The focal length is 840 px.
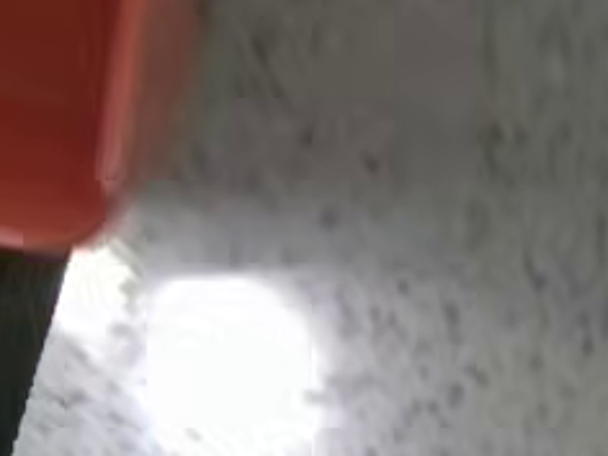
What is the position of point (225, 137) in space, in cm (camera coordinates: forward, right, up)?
(15.4, -1.4, 1.7)

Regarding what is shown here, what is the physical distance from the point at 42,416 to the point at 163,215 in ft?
0.16

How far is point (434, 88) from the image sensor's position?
15.2 centimetres

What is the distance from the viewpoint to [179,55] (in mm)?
143

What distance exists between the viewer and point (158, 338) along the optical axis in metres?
0.17

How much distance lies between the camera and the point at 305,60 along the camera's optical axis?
0.495 feet

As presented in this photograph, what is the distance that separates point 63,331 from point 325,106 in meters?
0.07

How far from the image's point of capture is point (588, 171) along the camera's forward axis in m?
0.16

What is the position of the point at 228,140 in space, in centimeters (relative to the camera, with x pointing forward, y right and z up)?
(15.4, -1.4, 1.6)

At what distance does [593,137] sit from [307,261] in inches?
2.29

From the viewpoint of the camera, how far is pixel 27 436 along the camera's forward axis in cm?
17.0

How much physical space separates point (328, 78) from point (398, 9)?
0.68 inches

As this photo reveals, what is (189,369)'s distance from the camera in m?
0.17

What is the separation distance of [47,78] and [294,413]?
81 mm

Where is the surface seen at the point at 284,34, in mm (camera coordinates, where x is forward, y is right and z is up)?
(150, -3, 34)

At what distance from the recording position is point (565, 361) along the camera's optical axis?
0.549ft

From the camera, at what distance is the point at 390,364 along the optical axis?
6.57 inches

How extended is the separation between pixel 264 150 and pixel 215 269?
0.98 inches
